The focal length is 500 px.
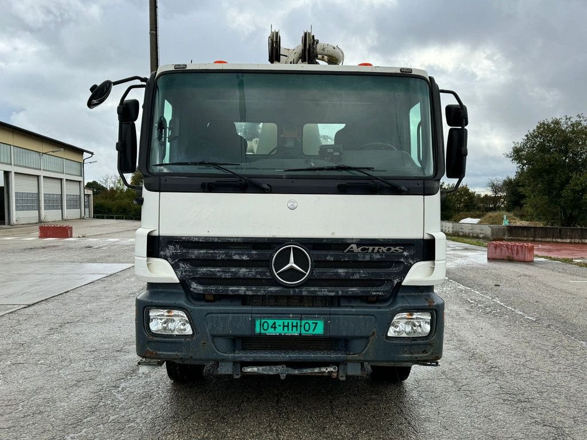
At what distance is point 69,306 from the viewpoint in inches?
308

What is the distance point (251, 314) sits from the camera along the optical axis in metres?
3.30

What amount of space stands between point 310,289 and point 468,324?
4.20 m

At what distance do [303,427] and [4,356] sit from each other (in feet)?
11.6

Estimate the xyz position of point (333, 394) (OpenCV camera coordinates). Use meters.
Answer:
(0.33, 1.43, 4.06)

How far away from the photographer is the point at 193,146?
142 inches

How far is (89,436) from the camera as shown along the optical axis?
10.7 ft

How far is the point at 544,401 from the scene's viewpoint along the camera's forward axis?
12.9 ft

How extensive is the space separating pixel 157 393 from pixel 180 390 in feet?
0.62

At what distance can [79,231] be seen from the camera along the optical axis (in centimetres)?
3130

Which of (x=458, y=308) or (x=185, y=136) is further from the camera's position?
(x=458, y=308)

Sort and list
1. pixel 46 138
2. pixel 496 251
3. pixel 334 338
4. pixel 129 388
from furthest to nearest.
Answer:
pixel 46 138 → pixel 496 251 → pixel 129 388 → pixel 334 338

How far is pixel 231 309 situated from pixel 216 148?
3.81 feet

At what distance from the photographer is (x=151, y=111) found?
11.9ft

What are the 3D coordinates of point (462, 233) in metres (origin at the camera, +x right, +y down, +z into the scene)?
(11.08, 0.88, 32.47)

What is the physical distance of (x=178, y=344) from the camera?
3.34 m

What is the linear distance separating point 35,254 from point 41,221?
2993 centimetres

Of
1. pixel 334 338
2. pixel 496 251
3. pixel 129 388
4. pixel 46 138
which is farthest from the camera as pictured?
pixel 46 138

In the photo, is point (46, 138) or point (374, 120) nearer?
point (374, 120)

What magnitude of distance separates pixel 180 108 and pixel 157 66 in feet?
22.6

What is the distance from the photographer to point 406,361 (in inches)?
133

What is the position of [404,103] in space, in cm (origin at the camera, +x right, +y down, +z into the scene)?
(84, -88, 374)

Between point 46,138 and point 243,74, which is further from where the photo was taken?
point 46,138
